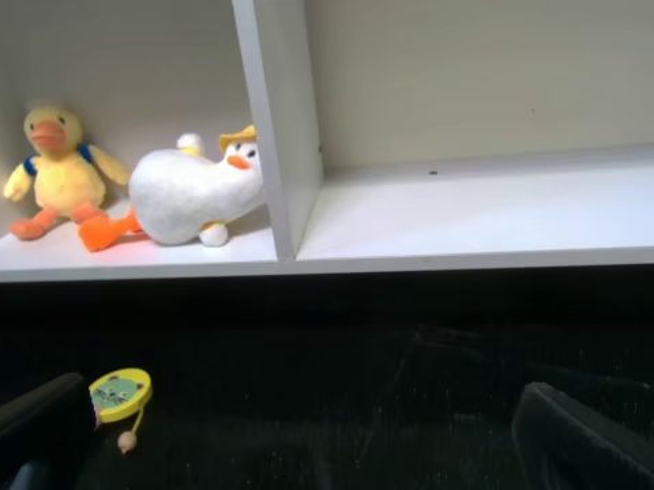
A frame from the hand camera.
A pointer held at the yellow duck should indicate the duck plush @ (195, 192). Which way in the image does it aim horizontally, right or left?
right
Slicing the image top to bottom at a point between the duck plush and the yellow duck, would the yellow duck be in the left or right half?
left
